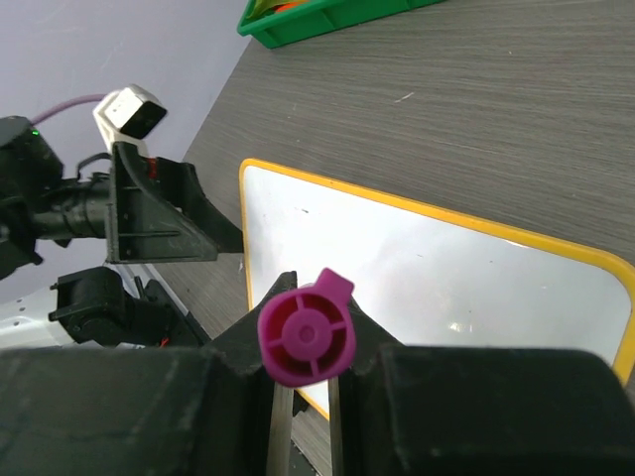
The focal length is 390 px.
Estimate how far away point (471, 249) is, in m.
0.189
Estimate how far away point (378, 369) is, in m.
0.041
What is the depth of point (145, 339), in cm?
51.5
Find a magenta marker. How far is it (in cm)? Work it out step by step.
Pixel: (305, 324)
Opposite edges: (305, 286), (308, 383)
Apparent size = √((308 - 305)² + (383 - 286)²) = 97 px
Actual size ≈ 1.7 cm
Distance = focal length · actual size / apparent size = 390 · 1.7 / 97 = 6.8 cm
